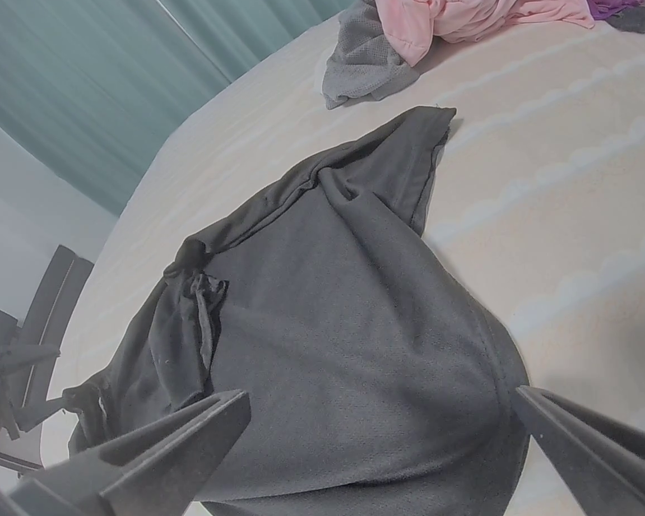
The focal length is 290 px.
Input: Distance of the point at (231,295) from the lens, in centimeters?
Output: 28.4
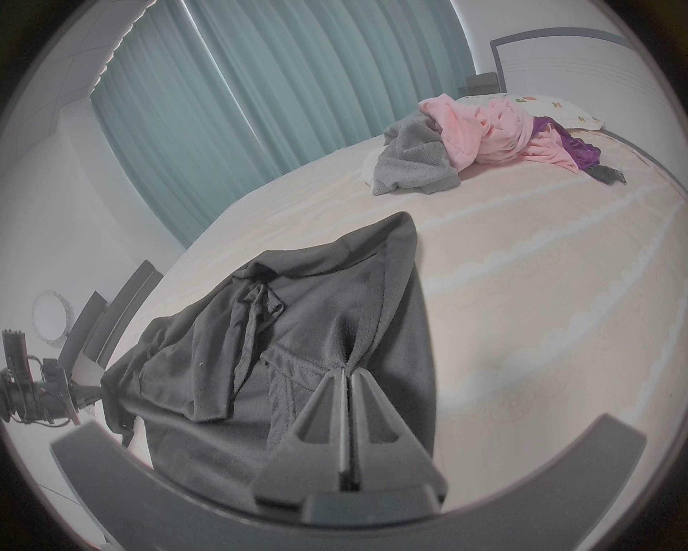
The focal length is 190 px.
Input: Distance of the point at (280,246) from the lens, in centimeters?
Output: 28.4
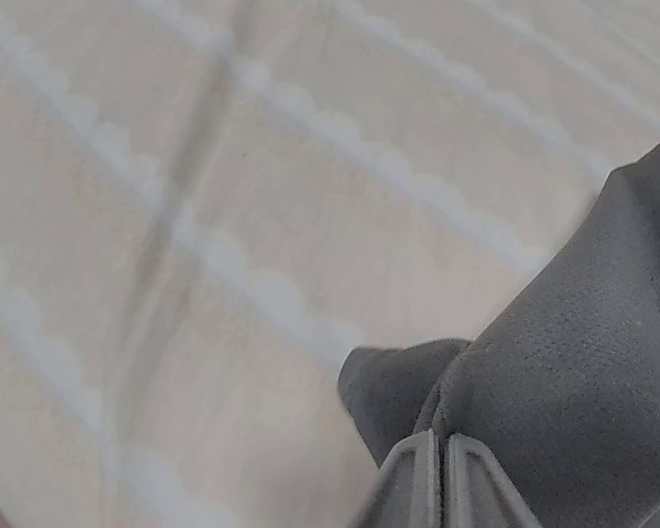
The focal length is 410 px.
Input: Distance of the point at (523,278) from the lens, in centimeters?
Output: 15.7
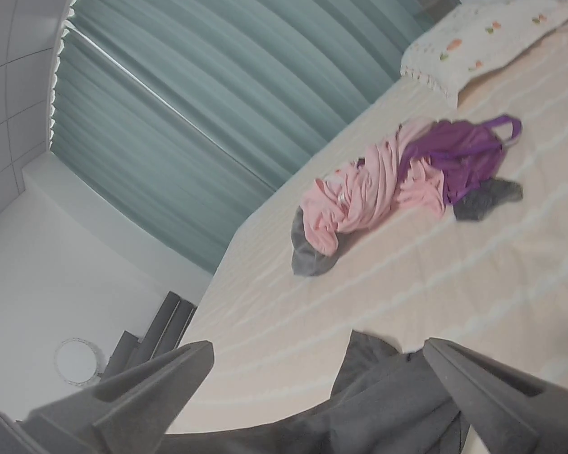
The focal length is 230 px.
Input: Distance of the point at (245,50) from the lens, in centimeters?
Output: 125.8
